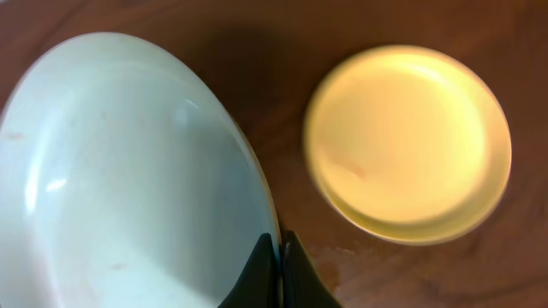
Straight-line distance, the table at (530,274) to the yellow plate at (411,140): fifteen centimetres.
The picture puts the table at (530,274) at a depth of twenty-five centimetres.
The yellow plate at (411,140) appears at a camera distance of twenty-eight centimetres.
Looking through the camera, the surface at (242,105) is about thirty-one centimetres away.
